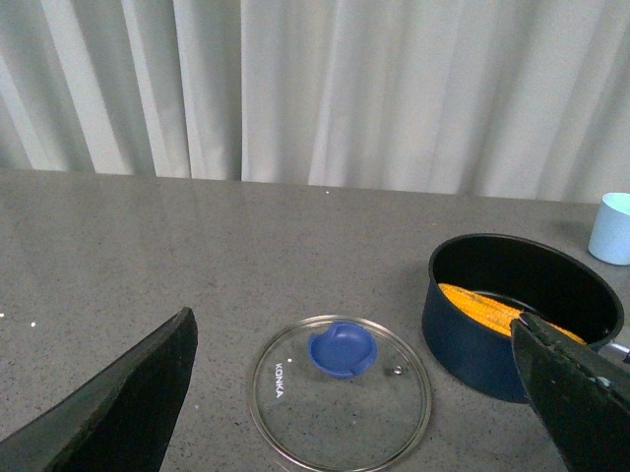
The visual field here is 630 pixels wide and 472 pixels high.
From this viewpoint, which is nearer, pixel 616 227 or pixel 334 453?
pixel 334 453

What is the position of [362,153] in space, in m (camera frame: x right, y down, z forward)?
(0.090, -0.162, 0.724)

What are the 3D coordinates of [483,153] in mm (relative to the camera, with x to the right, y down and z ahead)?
(303, -157, 696)

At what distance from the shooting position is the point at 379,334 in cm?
41.4

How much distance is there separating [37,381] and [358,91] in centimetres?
58.2

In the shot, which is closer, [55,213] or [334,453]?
[334,453]

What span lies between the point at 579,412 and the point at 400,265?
45.4 centimetres

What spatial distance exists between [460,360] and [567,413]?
0.976ft

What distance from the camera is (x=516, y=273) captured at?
44.4 centimetres

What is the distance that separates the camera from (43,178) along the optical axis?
0.775 m

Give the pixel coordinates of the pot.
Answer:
(517, 315)

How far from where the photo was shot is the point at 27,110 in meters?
0.698

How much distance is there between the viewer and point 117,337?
410mm

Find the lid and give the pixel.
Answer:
(340, 394)

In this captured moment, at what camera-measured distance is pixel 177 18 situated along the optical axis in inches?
23.13

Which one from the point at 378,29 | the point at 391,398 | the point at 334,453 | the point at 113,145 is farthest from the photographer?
the point at 113,145

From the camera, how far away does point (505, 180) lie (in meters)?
0.697

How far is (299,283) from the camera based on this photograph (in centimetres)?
49.4

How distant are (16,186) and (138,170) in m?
0.223
